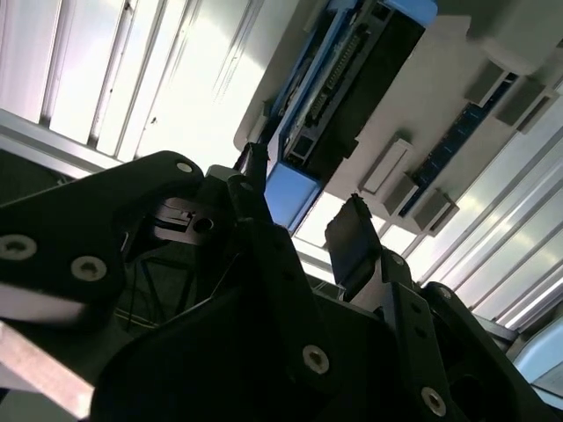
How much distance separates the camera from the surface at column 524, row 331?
I'd estimate 16.5 in.
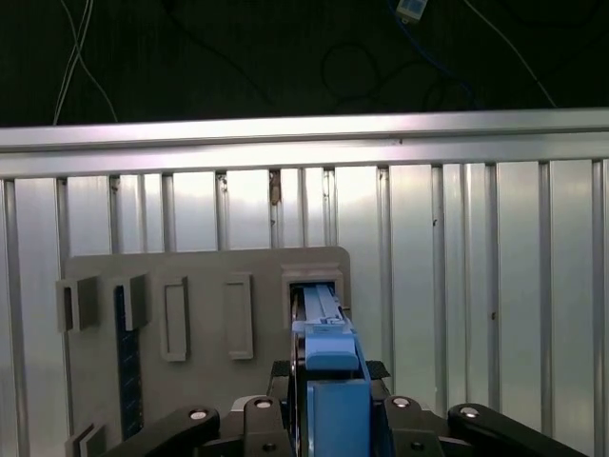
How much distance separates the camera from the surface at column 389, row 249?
I'd estimate 11.0 in.
